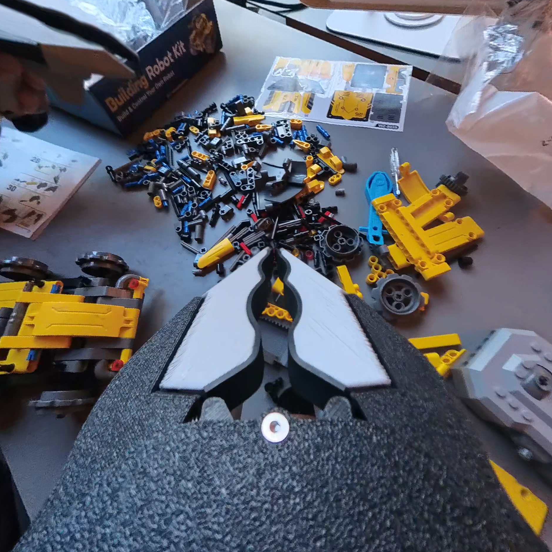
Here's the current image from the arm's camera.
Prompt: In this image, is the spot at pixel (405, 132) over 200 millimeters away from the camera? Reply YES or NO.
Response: YES

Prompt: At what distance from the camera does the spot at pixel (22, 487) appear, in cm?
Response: Approximately 18.1 centimeters

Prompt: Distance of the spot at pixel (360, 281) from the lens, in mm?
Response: Approximately 217 millimeters

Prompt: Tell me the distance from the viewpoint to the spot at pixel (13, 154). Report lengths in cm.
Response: Approximately 31.7 centimeters

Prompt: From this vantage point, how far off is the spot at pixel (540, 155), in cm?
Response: Approximately 19.9 centimeters

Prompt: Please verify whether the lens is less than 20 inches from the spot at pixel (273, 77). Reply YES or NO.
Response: YES

